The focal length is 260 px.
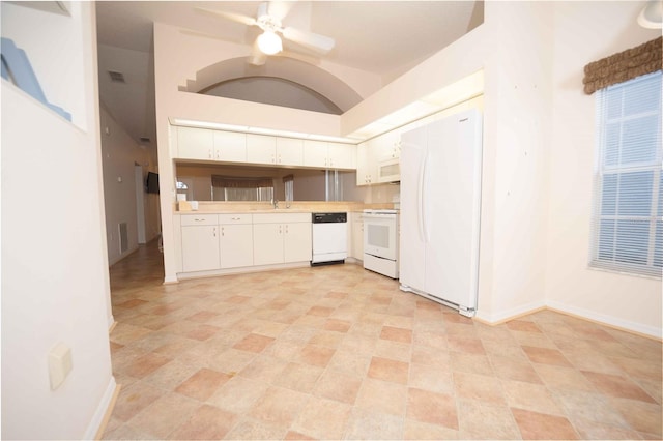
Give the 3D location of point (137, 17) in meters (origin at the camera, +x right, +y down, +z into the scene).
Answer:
(-2.24, -2.35, 3.04)

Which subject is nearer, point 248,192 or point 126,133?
point 248,192

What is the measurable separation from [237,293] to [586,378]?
293 centimetres

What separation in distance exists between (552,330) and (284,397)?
6.92ft

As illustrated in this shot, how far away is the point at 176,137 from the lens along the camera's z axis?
3.62 metres

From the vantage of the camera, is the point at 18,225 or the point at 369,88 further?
the point at 369,88

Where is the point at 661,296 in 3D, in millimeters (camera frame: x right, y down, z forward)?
(2408, 556, 1919)

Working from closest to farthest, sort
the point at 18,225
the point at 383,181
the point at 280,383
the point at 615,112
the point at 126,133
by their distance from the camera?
1. the point at 18,225
2. the point at 280,383
3. the point at 615,112
4. the point at 383,181
5. the point at 126,133

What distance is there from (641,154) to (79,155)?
3593 millimetres

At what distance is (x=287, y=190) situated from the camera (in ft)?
15.9

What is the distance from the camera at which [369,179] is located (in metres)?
4.48

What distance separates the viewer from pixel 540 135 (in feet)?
7.90

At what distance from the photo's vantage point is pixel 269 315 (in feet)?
7.80

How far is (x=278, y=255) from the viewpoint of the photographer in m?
4.04

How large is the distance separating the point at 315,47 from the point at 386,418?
3.16m

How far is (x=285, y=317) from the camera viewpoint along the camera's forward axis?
2330mm

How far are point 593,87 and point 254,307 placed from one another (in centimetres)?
354

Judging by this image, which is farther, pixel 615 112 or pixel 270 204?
pixel 270 204

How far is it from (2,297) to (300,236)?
3.57 m

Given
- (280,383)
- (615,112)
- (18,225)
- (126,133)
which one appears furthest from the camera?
(126,133)

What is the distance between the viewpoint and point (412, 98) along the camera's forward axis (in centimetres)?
293

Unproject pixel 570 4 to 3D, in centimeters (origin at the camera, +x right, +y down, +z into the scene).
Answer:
(214, -193, 235)

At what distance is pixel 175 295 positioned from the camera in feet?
9.61
